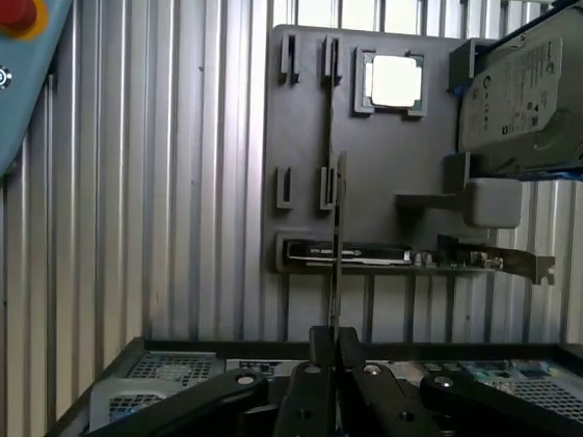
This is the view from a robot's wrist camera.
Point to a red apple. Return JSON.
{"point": null}
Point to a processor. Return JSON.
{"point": [395, 80]}
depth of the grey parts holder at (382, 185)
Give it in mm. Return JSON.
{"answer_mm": 366}
